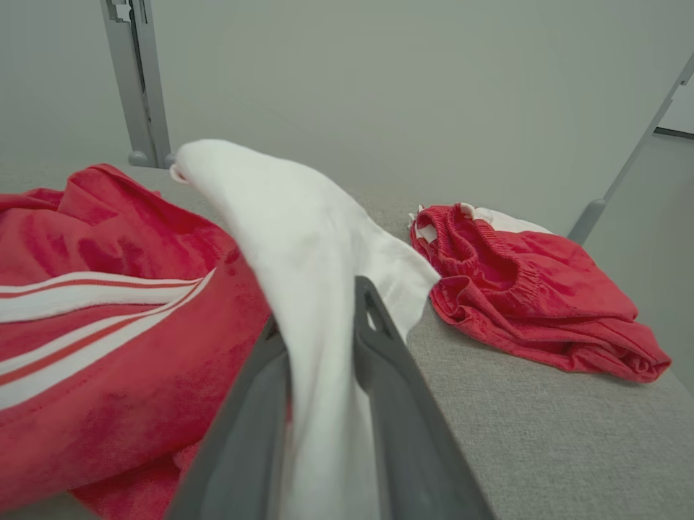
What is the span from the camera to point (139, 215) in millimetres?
212

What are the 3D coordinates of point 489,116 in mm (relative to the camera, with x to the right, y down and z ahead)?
(269, -272, 700)

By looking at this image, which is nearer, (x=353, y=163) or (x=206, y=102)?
(x=206, y=102)

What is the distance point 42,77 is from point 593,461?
0.887 m

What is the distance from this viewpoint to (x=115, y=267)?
0.588 feet

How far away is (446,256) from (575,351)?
0.338 feet

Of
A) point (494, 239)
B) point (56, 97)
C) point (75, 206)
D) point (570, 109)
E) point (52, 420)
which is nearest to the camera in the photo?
point (52, 420)

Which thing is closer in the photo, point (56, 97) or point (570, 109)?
point (56, 97)

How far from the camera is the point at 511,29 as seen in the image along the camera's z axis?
24.04 inches

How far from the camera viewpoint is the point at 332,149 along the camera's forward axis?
27.91 inches

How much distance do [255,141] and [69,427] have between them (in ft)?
2.137

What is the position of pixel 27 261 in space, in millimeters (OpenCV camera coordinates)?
(-154, 1, 157)

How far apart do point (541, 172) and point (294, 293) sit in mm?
836

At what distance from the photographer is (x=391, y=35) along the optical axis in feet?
1.965

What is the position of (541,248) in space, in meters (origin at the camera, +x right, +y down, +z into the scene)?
(0.164, -0.009, 0.318)

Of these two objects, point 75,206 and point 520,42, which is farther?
point 520,42

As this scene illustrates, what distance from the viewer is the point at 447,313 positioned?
256mm

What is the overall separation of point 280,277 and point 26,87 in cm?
81.5

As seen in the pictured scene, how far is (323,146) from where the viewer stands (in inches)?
27.70

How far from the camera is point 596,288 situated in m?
0.269

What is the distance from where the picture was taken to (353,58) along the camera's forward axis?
0.615 meters

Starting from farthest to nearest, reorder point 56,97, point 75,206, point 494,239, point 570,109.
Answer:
point 570,109 → point 56,97 → point 494,239 → point 75,206

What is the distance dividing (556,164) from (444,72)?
0.321m
